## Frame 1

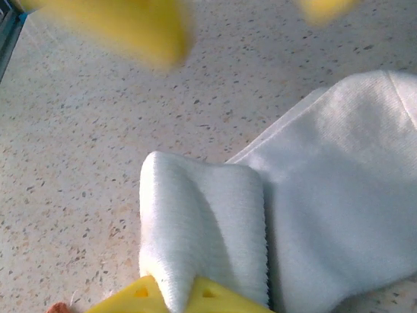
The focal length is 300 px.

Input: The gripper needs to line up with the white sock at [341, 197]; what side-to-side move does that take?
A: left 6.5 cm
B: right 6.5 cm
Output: B
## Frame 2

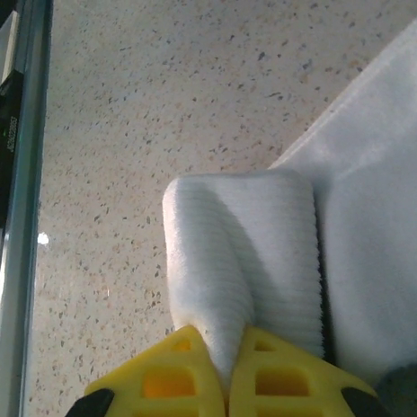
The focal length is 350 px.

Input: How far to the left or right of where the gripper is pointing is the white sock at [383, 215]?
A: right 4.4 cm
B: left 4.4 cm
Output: A
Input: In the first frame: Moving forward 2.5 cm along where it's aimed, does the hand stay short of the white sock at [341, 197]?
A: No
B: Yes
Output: B
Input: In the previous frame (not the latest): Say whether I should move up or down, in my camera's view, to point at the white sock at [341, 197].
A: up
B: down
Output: A
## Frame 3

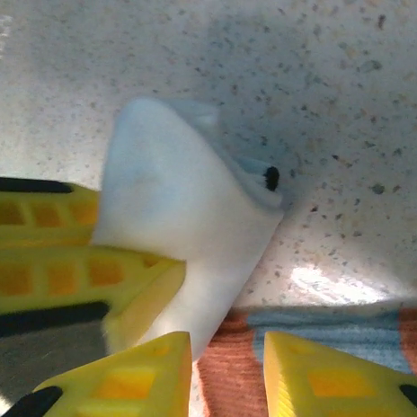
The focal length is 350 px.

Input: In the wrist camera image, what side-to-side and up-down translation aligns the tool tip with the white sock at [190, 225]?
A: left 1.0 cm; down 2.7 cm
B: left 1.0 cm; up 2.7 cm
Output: B
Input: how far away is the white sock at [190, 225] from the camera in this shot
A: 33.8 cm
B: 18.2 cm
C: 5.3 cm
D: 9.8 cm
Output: D
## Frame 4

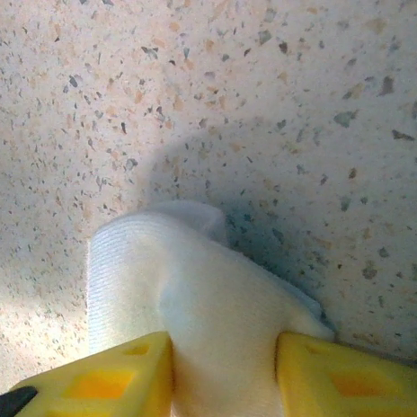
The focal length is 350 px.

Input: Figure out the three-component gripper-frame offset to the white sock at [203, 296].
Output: Left 0.6 cm; up 1.8 cm; back 0.1 cm
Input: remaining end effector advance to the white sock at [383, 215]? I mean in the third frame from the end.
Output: 2.2 cm
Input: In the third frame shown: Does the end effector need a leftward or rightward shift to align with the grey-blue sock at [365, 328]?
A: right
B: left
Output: A
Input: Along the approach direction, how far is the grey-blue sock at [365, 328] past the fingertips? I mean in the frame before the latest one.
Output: 1.3 cm
